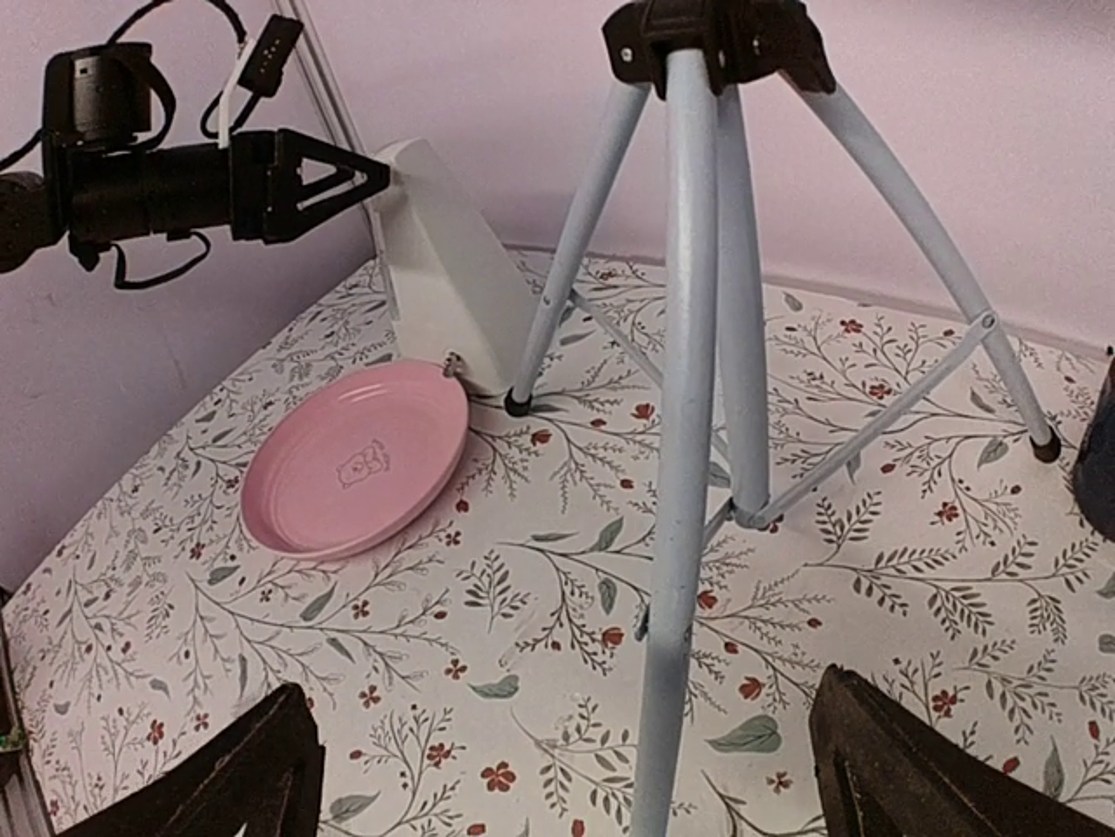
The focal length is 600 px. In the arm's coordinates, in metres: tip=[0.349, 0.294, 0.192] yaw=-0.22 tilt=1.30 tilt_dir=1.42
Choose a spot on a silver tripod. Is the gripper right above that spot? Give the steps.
Silver tripod: pixel (734, 42)
Spot straight below the gripper: (655, 823)
Offset right in the image ≈ 0.067 m
Offset up in the image ≈ 0.123 m
Image right, in the arm's axes = (cos(yaw), sin(yaw)) = (cos(-0.22), sin(-0.22)) = (0.976, -0.218)
Image up, in the arm's axes = (-sin(yaw), cos(yaw)) = (0.218, 0.976)
Move = offset right × image right + offset up × image up = 0.067 × (0.976, -0.218) + 0.123 × (0.218, 0.976) = (0.092, 0.105) m
Target = tip + move = (0.349, 0.294) + (0.092, 0.105) = (0.441, 0.399) m
Length of the move = √(0.092² + 0.105²) = 0.140 m
Lined up (within 0.02 m)? 0.140 ≥ 0.02, so no
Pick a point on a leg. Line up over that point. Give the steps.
Leg: pixel (690, 103)
Spot straight below the gripper: (655, 823)
Offset right in the image ≈ 0.050 m
Offset up in the image ≈ 0.111 m
Image right, in the arm's axes = (cos(yaw), sin(yaw)) = (cos(-0.22), sin(-0.22)) = (0.976, -0.218)
Image up, in the arm's axes = (-sin(yaw), cos(yaw)) = (0.218, 0.976)
Move = offset right × image right + offset up × image up = 0.050 × (0.976, -0.218) + 0.111 × (0.218, 0.976) = (0.073, 0.097) m
Target = tip + move = (0.349, 0.294) + (0.073, 0.097) = (0.422, 0.391) m
Length of the move = √(0.073² + 0.097²) = 0.121 m
Lined up to begin with (within 0.02 m)? 0.121 ≥ 0.02, so no
